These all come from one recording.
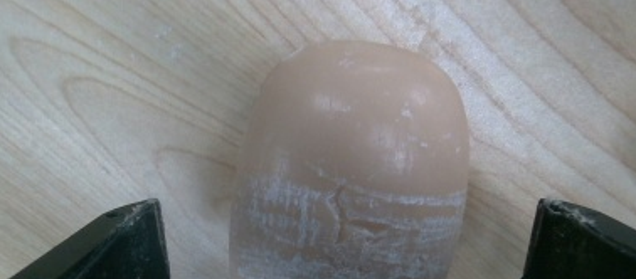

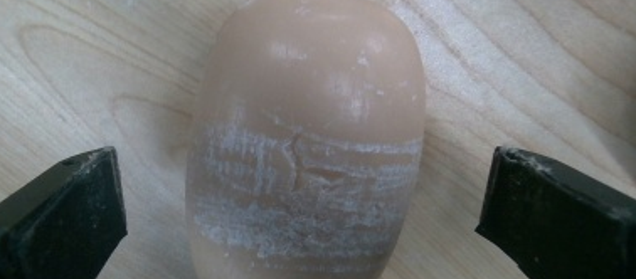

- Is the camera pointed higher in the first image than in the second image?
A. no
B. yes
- B
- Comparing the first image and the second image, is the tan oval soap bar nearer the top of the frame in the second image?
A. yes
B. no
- A
